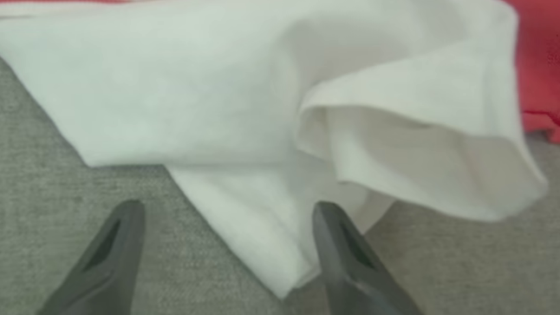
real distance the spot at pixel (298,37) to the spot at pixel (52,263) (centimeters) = 7
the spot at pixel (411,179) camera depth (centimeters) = 9
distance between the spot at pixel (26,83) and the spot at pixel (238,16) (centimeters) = 5
